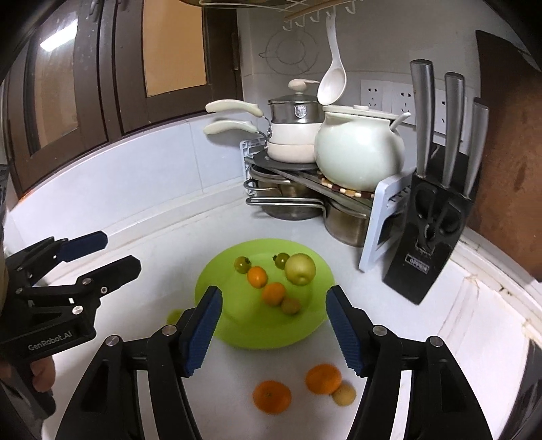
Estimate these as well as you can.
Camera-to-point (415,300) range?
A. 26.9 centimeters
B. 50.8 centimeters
A.
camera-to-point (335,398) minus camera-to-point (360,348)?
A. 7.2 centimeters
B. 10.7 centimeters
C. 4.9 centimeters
B.
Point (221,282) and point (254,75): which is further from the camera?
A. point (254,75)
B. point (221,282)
A.
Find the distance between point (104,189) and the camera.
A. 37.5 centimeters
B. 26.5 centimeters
A.
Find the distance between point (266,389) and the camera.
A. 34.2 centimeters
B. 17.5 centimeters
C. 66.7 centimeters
B.
